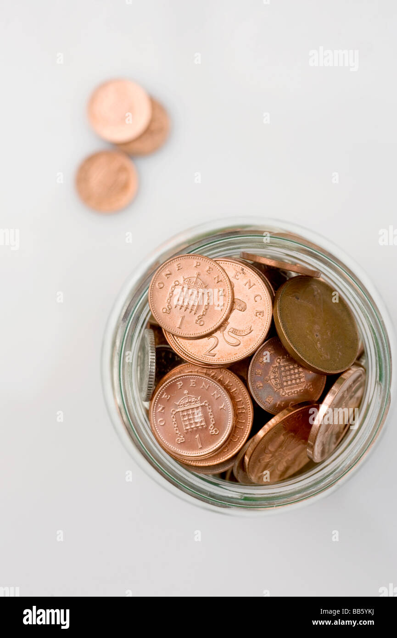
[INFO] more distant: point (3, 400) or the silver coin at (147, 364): point (3, 400)
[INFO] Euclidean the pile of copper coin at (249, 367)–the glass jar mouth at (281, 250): 33 millimeters
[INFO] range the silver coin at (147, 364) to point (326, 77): 101 millimeters
